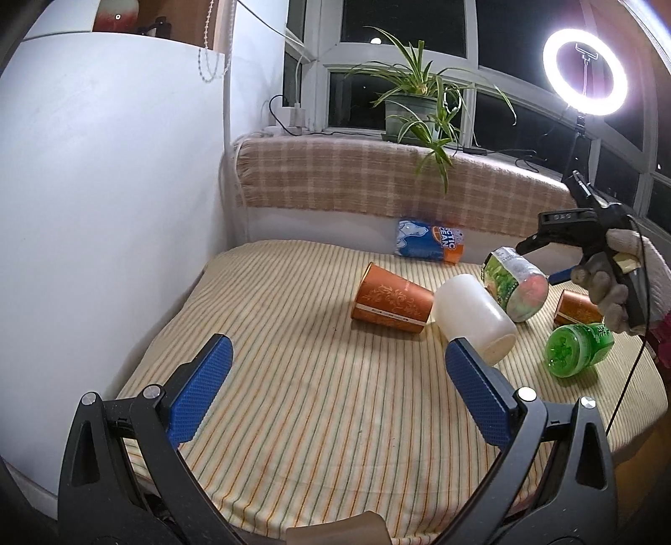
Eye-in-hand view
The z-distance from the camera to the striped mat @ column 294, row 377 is 23.8 cm.
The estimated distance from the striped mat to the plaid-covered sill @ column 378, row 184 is 34.7 cm.
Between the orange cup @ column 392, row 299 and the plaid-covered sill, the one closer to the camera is the orange cup.
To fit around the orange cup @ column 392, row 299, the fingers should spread 5.8 cm.
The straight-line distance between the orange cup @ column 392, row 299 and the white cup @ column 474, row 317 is 9.1 cm.
